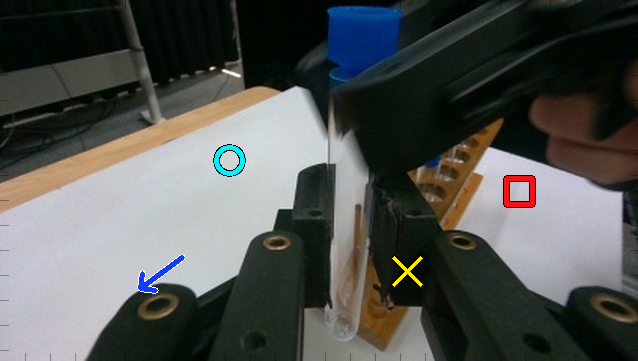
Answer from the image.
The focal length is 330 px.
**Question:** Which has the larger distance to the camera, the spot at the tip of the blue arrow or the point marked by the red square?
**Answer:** the point marked by the red square

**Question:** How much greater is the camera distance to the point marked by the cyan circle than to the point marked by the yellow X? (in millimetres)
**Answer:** 333 mm

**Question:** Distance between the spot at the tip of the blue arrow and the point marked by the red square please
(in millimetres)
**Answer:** 399 mm

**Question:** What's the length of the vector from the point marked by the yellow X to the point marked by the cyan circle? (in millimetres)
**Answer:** 362 mm

